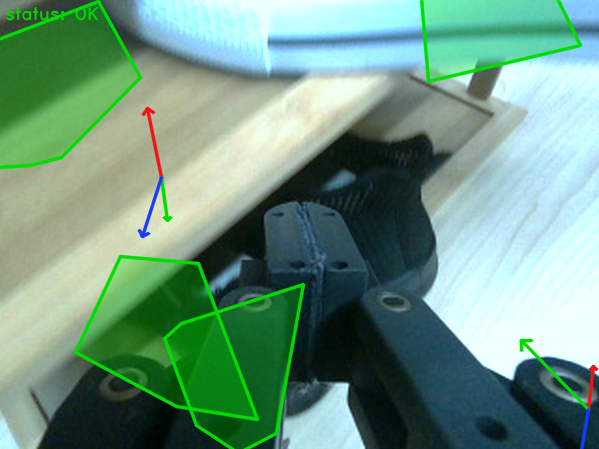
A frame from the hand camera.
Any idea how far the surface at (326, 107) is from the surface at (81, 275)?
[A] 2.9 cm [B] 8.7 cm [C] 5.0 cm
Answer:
[B] 8.7 cm
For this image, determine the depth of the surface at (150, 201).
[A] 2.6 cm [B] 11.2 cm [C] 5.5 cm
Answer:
[B] 11.2 cm
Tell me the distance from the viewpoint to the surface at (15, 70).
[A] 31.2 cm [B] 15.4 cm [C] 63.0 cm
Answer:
[B] 15.4 cm
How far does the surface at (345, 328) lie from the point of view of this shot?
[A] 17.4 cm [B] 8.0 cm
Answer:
[B] 8.0 cm
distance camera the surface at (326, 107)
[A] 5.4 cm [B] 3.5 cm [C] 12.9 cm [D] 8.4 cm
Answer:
[C] 12.9 cm
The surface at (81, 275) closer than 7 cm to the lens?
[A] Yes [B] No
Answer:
[B] No
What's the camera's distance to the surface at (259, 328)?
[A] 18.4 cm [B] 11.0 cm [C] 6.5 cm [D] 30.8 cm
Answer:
[C] 6.5 cm
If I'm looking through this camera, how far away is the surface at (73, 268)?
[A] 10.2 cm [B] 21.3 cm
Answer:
[A] 10.2 cm
